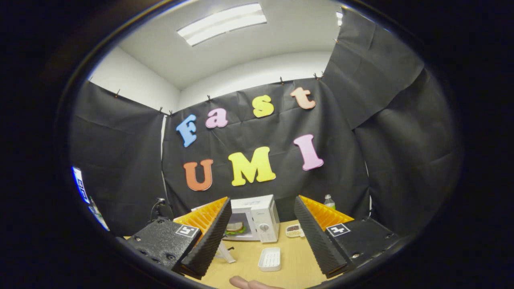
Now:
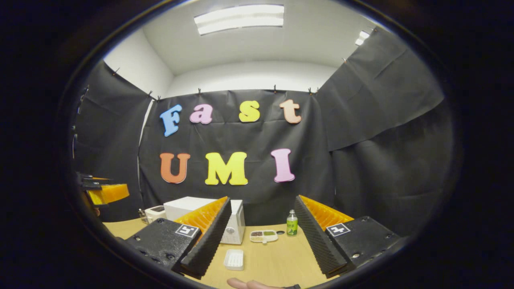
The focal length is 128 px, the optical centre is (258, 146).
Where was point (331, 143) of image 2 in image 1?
[351, 121]
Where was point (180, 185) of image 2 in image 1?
[208, 191]
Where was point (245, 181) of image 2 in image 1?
[272, 176]
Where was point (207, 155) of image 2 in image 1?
[230, 157]
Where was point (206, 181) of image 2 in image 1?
[233, 183]
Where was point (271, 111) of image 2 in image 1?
[284, 102]
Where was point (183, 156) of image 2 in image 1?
[206, 162]
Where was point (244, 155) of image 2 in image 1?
[267, 149]
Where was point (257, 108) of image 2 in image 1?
[269, 101]
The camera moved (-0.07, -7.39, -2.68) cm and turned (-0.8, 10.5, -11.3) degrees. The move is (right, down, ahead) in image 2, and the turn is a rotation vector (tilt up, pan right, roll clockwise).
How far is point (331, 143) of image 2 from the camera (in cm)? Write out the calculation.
Match in image 1: (351, 121)
Lens distortion: too large to triangulate
Depth ≈ 97.2 cm
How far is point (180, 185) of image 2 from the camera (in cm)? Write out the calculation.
Match in image 1: (208, 191)
Lens distortion: too large to triangulate
Depth ≈ 89.7 cm
